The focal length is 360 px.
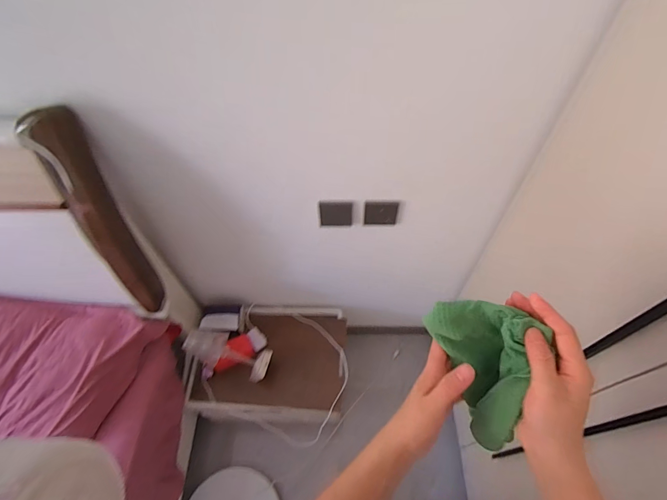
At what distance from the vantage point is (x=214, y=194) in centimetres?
112.8

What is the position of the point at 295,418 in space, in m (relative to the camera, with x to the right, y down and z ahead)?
(-0.127, 0.556, 1.206)

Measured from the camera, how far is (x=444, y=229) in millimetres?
1165

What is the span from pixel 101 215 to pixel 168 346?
0.47m

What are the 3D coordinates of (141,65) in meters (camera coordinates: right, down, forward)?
(-0.415, -0.399, 0.782)

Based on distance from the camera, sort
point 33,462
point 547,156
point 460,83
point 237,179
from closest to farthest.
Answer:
1. point 33,462
2. point 547,156
3. point 460,83
4. point 237,179

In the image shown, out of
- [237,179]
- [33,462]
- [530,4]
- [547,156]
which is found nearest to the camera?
[33,462]

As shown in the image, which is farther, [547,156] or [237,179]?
[237,179]

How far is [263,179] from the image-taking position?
1166 millimetres

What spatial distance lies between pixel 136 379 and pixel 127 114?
72.1 centimetres

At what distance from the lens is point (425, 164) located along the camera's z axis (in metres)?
1.10

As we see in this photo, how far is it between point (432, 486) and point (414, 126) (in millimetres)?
1190

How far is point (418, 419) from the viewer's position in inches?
14.43

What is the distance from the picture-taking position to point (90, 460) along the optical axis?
50.8cm

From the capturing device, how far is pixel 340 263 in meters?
1.33

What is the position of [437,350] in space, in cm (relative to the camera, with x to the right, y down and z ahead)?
(11.7, 11.3, 40.9)

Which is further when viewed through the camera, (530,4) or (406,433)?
(530,4)

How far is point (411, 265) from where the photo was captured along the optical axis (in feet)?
4.14

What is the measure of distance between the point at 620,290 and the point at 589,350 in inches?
8.31

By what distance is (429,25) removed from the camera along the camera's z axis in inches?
36.22

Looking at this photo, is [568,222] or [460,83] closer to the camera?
[568,222]

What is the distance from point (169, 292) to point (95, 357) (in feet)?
0.81

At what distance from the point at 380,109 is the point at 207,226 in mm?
662
